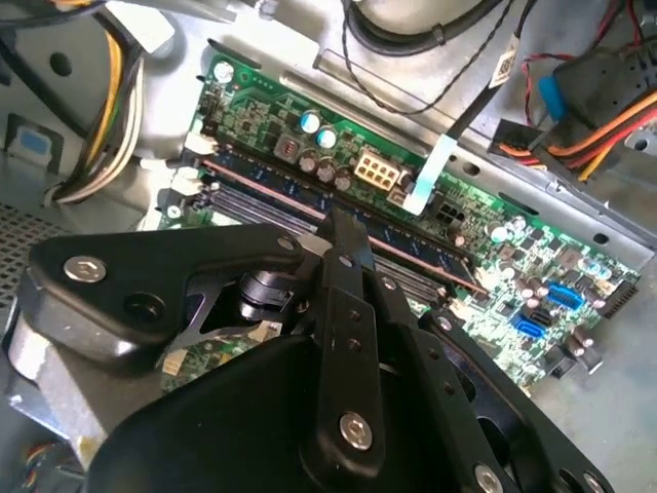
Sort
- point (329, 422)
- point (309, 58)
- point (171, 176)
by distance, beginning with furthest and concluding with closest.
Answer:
point (171, 176) → point (309, 58) → point (329, 422)

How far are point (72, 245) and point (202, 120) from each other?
0.395ft

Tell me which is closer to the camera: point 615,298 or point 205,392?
point 205,392

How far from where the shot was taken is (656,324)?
201 millimetres

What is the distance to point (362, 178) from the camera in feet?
0.603

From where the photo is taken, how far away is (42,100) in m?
0.188

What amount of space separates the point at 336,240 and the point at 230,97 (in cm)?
9.1

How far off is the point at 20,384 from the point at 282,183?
120mm

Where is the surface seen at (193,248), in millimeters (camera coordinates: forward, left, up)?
(90, 30, 0)

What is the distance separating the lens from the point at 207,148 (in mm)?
174

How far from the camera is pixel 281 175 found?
0.180 m

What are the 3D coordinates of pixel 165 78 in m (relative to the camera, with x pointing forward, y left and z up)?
(0.185, 0.074, 0.077)

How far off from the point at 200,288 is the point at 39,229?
12.4 cm

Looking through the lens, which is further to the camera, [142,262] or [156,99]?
[156,99]

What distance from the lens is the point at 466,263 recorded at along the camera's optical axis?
0.658 feet

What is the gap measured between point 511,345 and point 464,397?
0.178m

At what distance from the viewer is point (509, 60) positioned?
0.487ft

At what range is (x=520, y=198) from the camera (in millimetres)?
207

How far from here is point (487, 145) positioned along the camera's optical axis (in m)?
0.199

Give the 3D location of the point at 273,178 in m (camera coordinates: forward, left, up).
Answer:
(0.174, 0.023, 0.029)

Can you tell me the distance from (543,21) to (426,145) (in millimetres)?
70

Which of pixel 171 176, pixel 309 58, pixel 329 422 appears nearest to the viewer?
pixel 329 422

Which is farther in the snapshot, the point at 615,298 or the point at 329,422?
the point at 615,298
